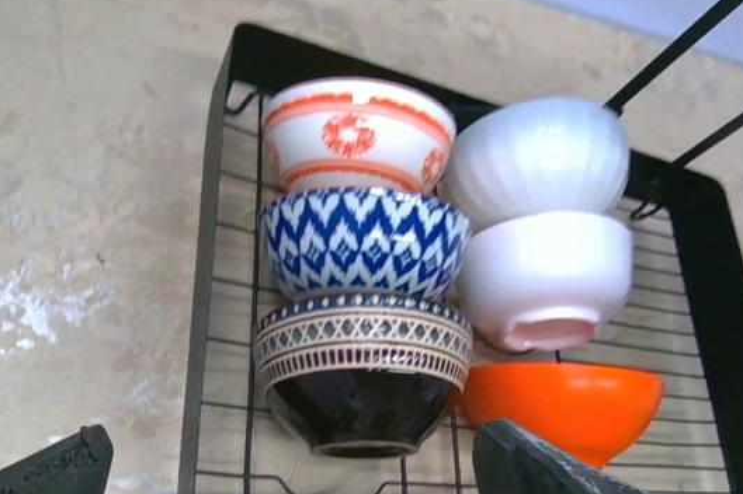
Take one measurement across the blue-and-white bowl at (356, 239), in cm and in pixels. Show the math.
Actual size ≈ 10.0 cm
Edges: (266, 244), (465, 244)
Size in pixels = 465 - 266 = 199 px
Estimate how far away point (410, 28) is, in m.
0.506
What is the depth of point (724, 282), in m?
0.462
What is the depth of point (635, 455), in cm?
44.4
